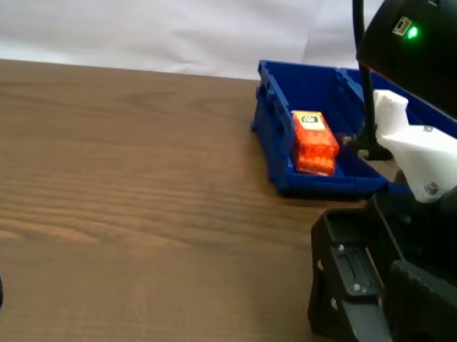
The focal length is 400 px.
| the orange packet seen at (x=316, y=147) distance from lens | 40.2 cm. |
